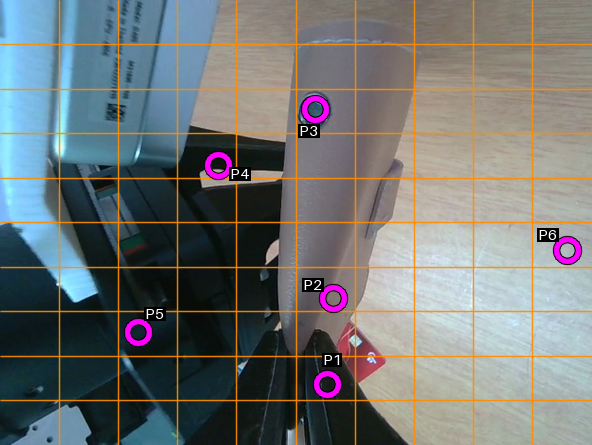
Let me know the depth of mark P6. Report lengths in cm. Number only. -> 18.1
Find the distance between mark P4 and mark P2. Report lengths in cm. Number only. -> 7.3
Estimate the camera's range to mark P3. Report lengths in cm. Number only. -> 7.1
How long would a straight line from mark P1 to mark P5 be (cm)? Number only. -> 3.9
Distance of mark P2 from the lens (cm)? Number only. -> 8.7
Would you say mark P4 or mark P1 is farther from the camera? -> mark P4
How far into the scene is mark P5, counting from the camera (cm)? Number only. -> 7.4
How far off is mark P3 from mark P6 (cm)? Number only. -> 17.7
